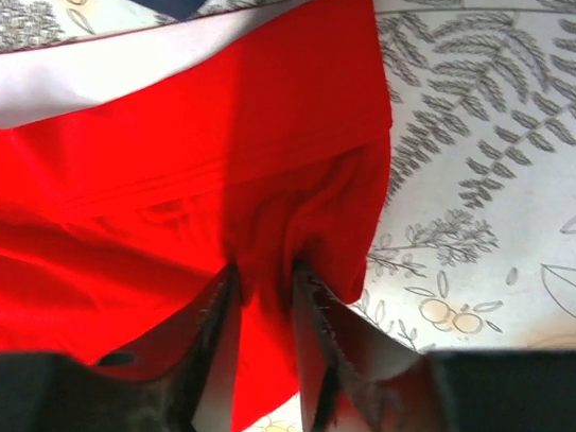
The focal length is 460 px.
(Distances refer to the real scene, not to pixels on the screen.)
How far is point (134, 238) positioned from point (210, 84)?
0.202 ft

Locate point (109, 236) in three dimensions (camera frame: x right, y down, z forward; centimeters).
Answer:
(-6.3, 0.7, 15.9)

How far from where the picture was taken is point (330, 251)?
0.138m

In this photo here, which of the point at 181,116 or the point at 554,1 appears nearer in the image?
the point at 554,1

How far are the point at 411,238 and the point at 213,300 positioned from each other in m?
0.062

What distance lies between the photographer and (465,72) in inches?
4.35

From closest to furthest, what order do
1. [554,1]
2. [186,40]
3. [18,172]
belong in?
[554,1] < [186,40] < [18,172]

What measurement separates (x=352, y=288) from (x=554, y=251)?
0.186 ft

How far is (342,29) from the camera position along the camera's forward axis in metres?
0.111

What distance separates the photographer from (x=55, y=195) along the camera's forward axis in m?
0.155

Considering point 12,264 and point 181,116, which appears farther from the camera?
point 12,264

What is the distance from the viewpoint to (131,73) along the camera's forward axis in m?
0.137

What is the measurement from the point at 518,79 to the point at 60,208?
14.4 centimetres

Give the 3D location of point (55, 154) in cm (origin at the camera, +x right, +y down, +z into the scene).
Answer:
(-7.9, -2.1, 15.1)

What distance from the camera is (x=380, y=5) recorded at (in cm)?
10.9

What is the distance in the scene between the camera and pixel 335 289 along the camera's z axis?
143 millimetres

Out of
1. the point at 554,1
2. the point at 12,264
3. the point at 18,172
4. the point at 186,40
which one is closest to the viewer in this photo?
the point at 554,1

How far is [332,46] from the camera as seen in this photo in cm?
11.4

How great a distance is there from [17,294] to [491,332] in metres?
0.176

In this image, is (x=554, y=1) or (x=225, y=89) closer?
(x=554, y=1)

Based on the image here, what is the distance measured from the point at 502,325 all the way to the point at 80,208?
142 mm

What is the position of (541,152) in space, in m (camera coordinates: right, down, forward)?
(0.062, -0.016, 0.114)

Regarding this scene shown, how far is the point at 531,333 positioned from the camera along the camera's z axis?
140 millimetres
